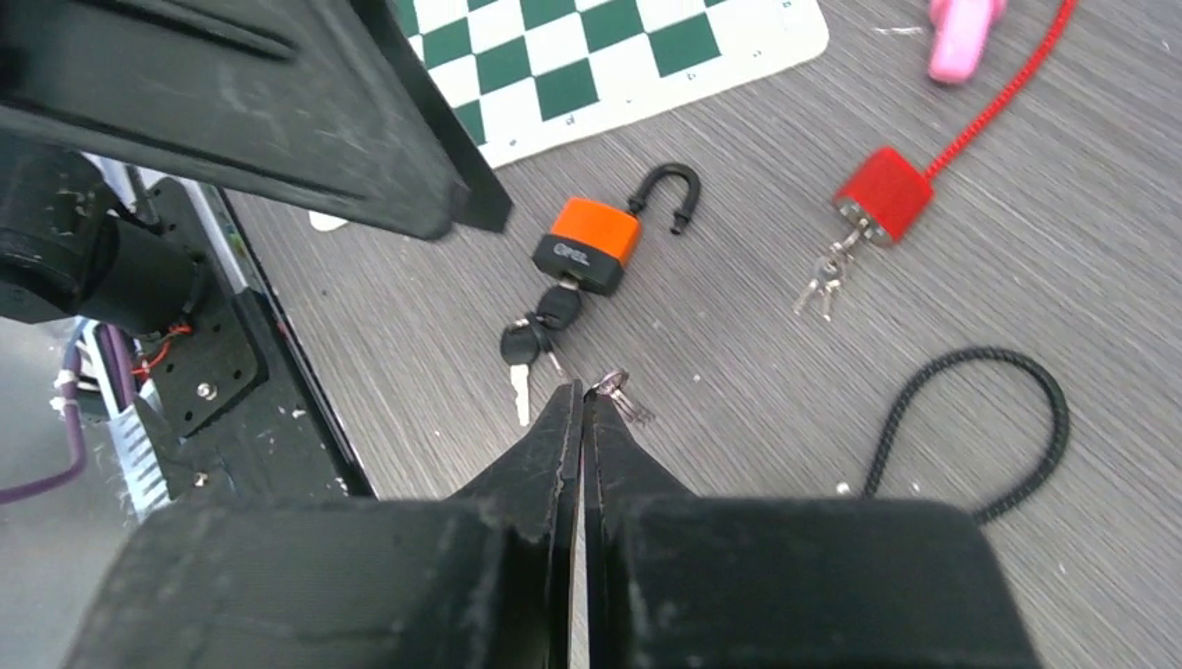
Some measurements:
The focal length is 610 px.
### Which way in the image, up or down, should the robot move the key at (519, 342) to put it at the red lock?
up

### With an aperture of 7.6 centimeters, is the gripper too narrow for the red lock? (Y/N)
N

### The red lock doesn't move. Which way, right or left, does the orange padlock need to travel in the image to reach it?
right

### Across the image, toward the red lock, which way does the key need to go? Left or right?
right

